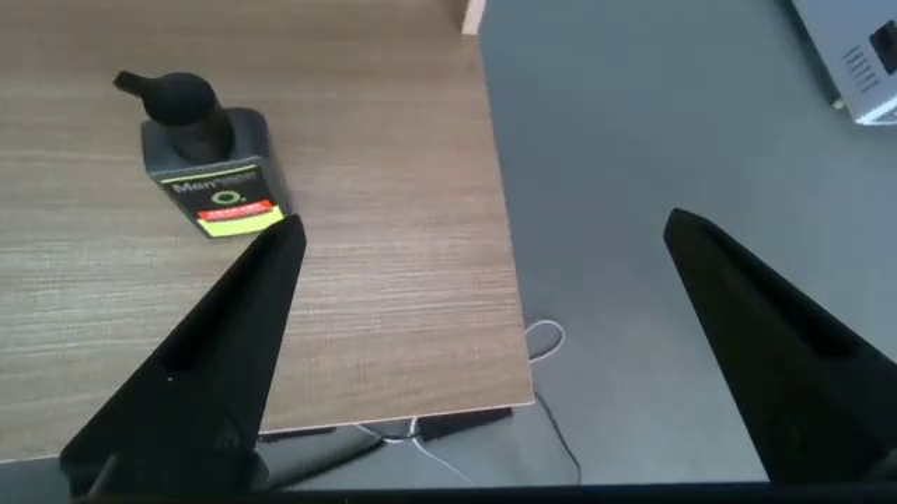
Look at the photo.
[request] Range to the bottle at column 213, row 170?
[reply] 9.8 inches
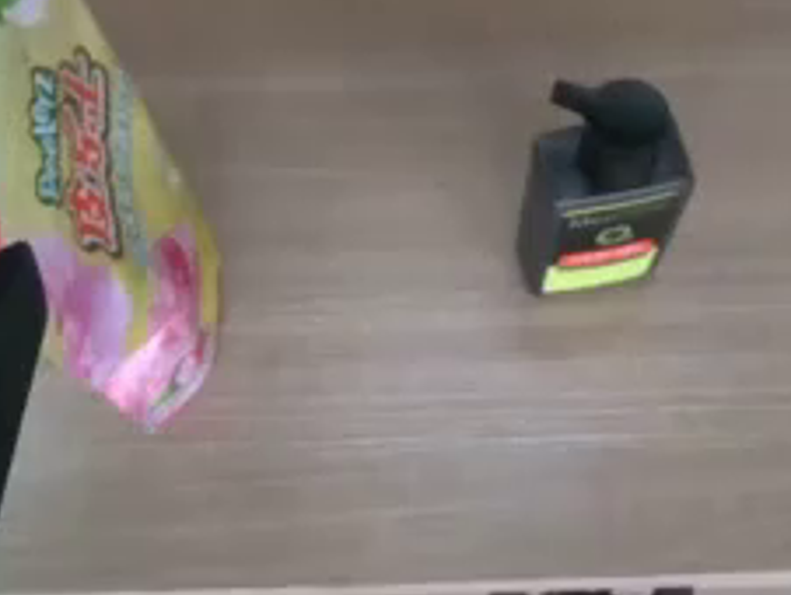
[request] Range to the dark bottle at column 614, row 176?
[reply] 18.2 inches
